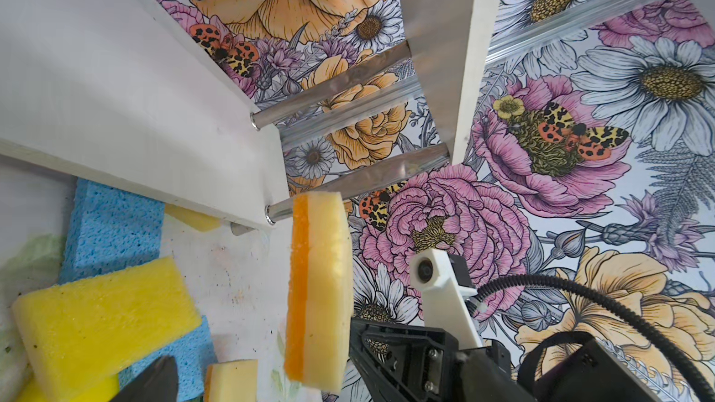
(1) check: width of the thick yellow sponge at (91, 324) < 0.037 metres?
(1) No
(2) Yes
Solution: (1)
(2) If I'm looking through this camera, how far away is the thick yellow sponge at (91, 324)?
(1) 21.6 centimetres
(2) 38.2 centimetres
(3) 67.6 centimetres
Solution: (1)
